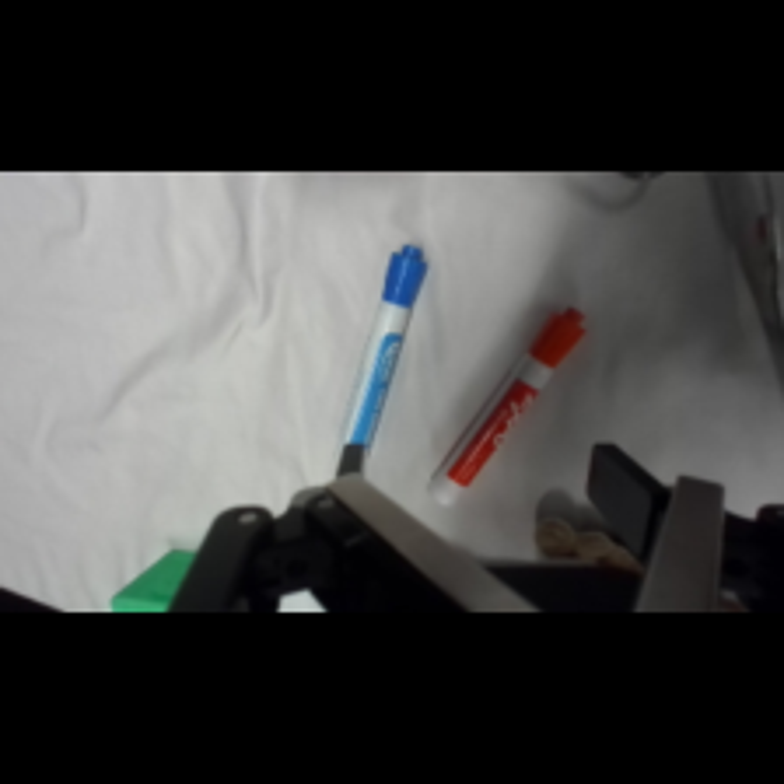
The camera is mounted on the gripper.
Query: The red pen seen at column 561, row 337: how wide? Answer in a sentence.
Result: For the red pen seen at column 561, row 337, the width is 0.6 in.
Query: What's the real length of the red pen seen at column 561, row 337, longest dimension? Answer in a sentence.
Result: Physically, the red pen seen at column 561, row 337 is about 4.6 in in length.
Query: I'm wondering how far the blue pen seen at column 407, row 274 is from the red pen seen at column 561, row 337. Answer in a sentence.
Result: distance from the red pen seen at column 561, row 337 to the blue pen seen at column 407, row 274 is roughly 3.2 in
